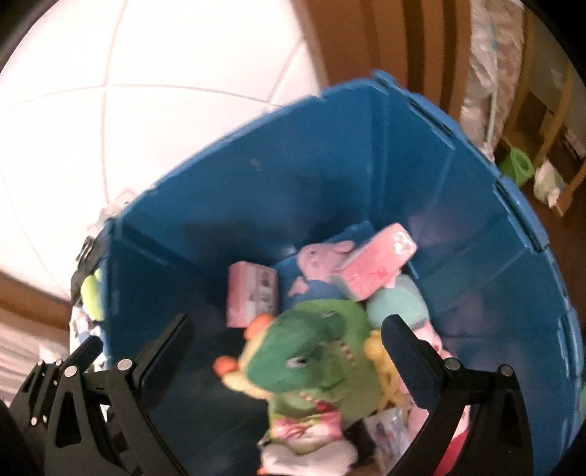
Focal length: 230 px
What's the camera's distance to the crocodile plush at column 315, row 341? 0.239 meters
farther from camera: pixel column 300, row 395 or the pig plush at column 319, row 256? The pig plush at column 319, row 256
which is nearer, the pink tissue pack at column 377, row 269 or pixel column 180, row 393 Pixel column 180, row 393
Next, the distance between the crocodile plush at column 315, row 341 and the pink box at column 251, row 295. 0.167 meters
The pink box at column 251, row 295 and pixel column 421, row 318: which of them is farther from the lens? The pink box at column 251, row 295
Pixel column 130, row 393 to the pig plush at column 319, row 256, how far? 0.349 meters
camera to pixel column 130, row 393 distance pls 0.050 meters
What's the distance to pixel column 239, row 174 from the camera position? 0.268 meters
